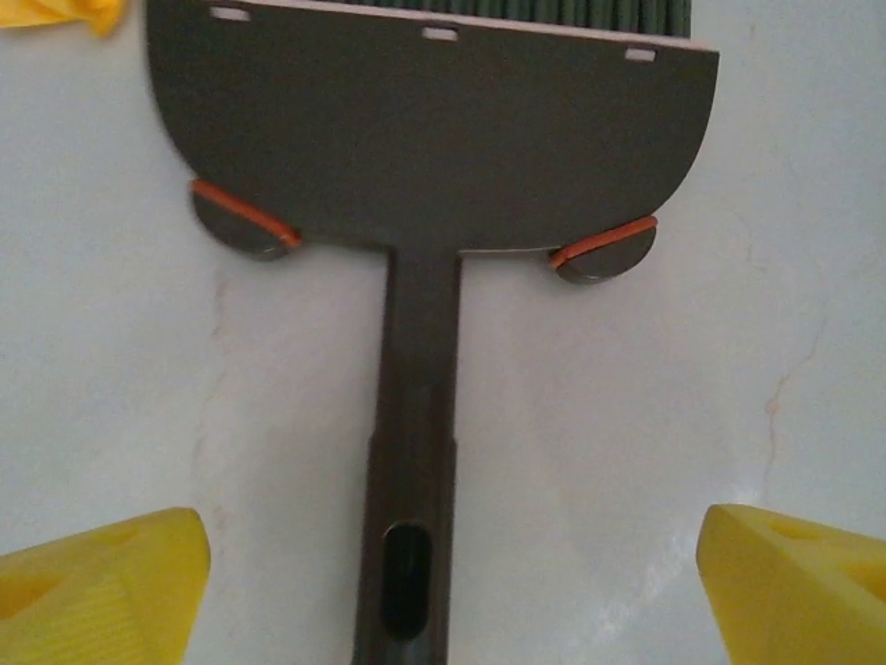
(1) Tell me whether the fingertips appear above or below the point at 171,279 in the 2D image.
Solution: Below
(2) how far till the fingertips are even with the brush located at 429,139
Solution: 7.9 centimeters
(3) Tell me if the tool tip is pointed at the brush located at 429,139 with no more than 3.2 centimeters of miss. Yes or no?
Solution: No
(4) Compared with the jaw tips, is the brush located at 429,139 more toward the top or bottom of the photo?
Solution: Top
